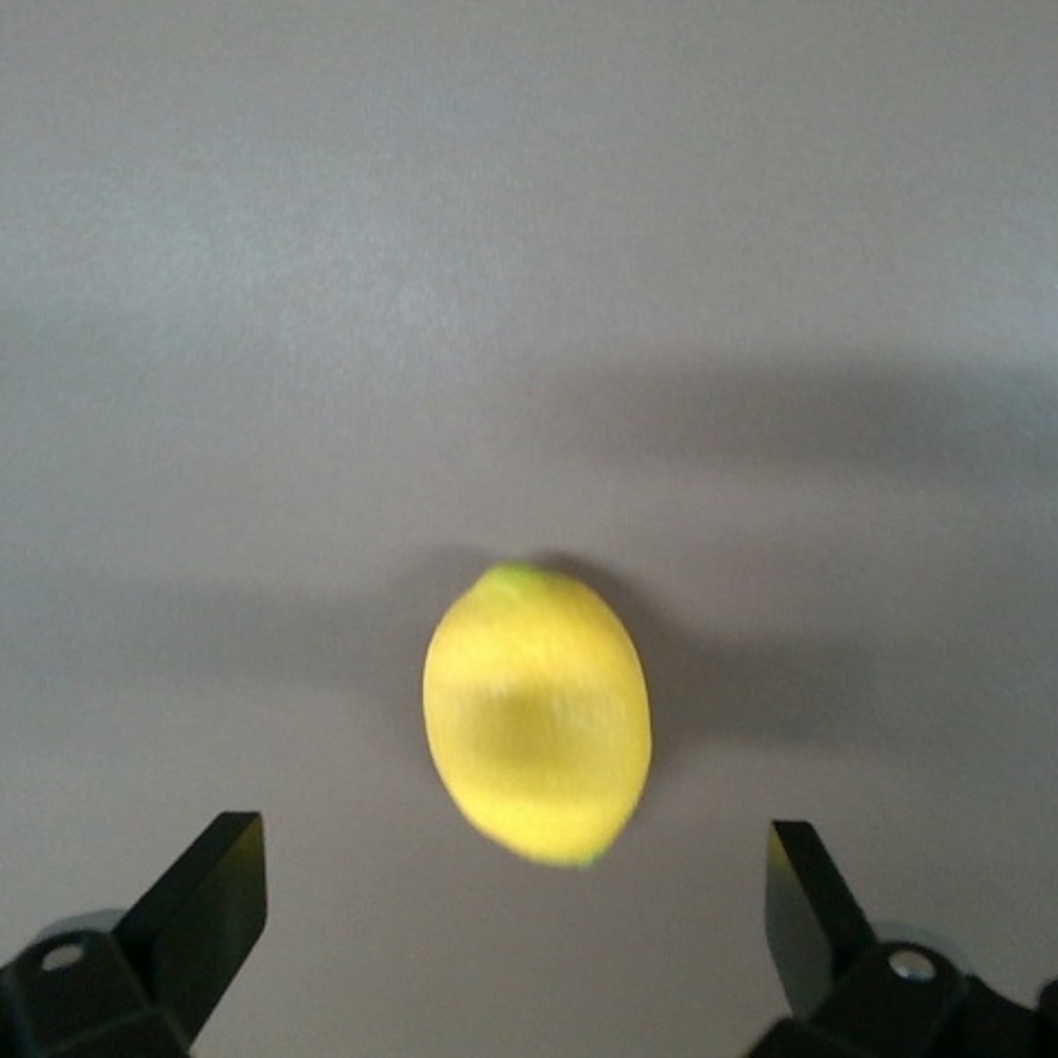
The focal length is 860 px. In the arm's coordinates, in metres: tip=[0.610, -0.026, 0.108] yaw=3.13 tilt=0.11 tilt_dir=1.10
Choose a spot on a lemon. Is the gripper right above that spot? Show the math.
Lemon: at (532, 673)
Spot straight below the gripper: (543, 731)
Gap right in the image ≈ -0.002 m
Gap up in the image ≈ 0.015 m
Image right, in the arm's axes = (cos(yaw), sin(yaw)) = (cos(3.13), sin(3.13)) = (-1.000, 0.012)
Image up, in the arm's axes = (-sin(yaw), cos(yaw)) = (-0.012, -1.000)
Move = gap right × image right + gap up × image up = -0.002 × (-1.000, 0.012) + 0.015 × (-0.012, -1.000) = (0.002, -0.015) m
Goal = tip + move = (0.610, -0.026) + (0.002, -0.015) = (0.612, -0.041) m
Length of the move = √(0.002² + (-0.015)²) = 0.015 m
Lined up (within 0.02 m)? 0.015 < 0.02, so yes
